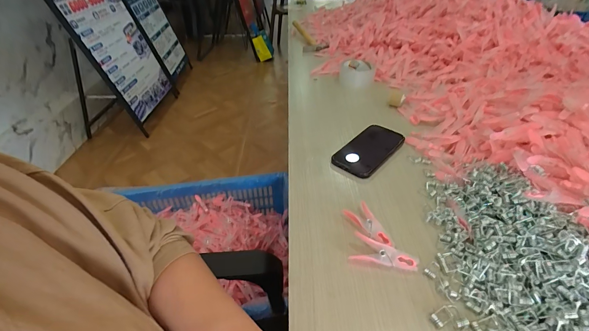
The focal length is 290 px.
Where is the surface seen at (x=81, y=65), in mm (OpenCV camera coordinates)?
(-1181, -557, 1613)

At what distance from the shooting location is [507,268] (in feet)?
1.078

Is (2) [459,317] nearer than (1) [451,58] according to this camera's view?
Yes

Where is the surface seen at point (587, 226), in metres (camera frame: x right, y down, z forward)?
(0.343, 0.072, 0.341)

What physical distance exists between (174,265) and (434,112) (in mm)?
579

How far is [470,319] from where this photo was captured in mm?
304

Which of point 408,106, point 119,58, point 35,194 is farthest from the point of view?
point 119,58

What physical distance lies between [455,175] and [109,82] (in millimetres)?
1779

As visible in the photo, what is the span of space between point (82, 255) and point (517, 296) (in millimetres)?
415

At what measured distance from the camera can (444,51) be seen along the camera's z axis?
2.740 feet

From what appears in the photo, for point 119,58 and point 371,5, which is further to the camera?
point 119,58

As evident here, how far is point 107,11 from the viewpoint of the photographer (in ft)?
5.481

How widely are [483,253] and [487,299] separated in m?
0.054

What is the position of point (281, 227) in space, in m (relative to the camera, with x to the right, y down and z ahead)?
(-0.044, 0.216, 1.010)

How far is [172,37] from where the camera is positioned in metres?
2.209

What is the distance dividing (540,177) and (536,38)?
0.631 m

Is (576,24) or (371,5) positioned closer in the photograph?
(576,24)

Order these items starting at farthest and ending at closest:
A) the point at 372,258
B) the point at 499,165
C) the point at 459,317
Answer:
the point at 499,165 > the point at 372,258 > the point at 459,317

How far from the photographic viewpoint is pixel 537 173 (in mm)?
403

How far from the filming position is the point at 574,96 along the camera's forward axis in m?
0.488

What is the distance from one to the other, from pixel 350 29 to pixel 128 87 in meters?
1.343

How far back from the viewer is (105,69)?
5.286 ft

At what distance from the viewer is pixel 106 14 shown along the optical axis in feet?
5.440
